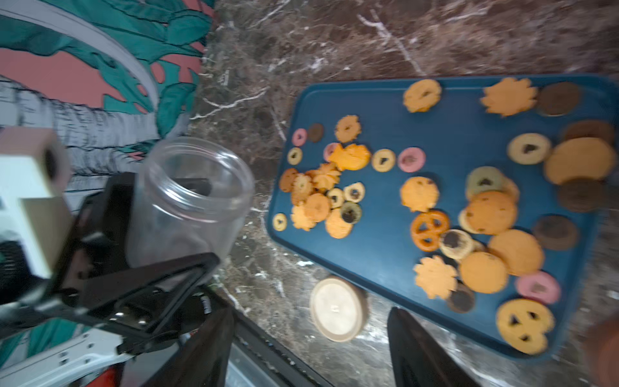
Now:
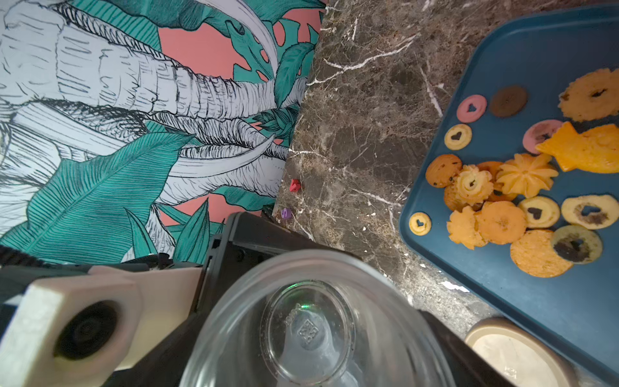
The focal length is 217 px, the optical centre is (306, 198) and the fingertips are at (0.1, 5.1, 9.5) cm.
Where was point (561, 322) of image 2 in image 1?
[352, 263]
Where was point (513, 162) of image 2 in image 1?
[319, 168]
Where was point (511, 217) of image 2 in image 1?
[322, 203]
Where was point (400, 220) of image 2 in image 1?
[268, 222]
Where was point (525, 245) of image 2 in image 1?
[331, 220]
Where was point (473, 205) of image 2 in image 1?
[304, 199]
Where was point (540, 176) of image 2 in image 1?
[331, 175]
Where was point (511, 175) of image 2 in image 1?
[318, 176]
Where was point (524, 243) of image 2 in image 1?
[331, 218]
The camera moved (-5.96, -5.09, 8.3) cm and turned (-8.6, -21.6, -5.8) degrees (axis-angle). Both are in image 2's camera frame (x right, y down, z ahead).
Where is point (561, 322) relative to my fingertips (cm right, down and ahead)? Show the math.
In image 1: (352, 263)
Lens distortion: small
Without the rotation = (352, 263) rotated by (8.6, 21.6, 5.8) degrees = (439, 245)
Disparity in x = 439 − 561 = -122 px
Pixels from centre = 439 − 306 = 133 px
Depth = (focal length × move right − pixels from centre × move ahead) / disparity = (217 × (-5.96) − 133 × 8.3) / (-122) = (-1293.32 − 1103.9) / (-122) = -2397.22 / (-122) = 19.6 cm
Right of the camera ≈ 23.2 cm
Down from the camera ≈ 10.5 cm
From the fingertips = (right, down, depth) − fingertips = (23.2, 10.5, 19.6) − (0.1, 5.1, 9.5) = (23.1, 5.4, 10.1) cm
Between the fingers? no
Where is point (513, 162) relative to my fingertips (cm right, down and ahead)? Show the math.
In image 1: (319, 168)
Lens distortion: small
Without the rotation = (319, 168) rotated by (8.6, 21.6, 5.8) degrees = (415, 135)
Disparity in x = 415 − 513 = -98 px
Pixels from centre = 415 − 306 = 109 px
Depth = (focal length × move right − pixels from centre × move ahead) / disparity = (217 × (-5.96) − 109 × 8.3) / (-98) = (-1293.32 − 904.7) / (-98) = -2198.02 / (-98) = 22.4 cm
Right of the camera ≈ 21.5 cm
Down from the camera ≈ -3.6 cm
From the fingertips = (right, down, depth) − fingertips = (21.5, -3.6, 22.4) − (0.1, 5.1, 9.5) = (21.4, -8.7, 12.9) cm
Between the fingers? no
